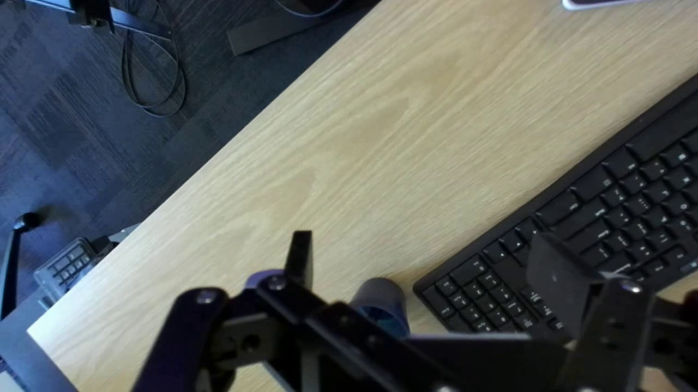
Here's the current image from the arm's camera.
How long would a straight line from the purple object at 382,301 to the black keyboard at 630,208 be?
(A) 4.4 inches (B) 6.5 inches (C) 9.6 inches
C
